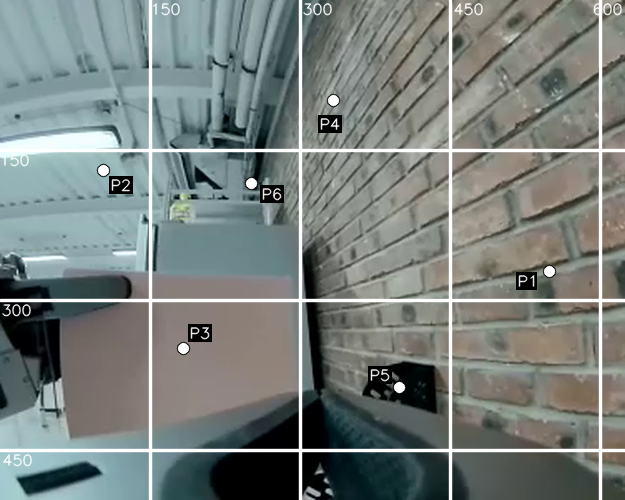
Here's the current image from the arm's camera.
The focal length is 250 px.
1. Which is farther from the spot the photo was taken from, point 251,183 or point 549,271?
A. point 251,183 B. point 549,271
A. point 251,183
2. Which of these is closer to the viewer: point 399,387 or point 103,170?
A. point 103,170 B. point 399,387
B. point 399,387
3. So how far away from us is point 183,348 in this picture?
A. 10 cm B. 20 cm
B. 20 cm
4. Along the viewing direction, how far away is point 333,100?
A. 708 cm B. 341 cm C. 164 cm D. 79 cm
D. 79 cm
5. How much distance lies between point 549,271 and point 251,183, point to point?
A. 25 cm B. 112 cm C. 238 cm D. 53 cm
C. 238 cm
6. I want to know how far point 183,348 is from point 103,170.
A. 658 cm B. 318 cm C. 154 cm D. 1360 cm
B. 318 cm
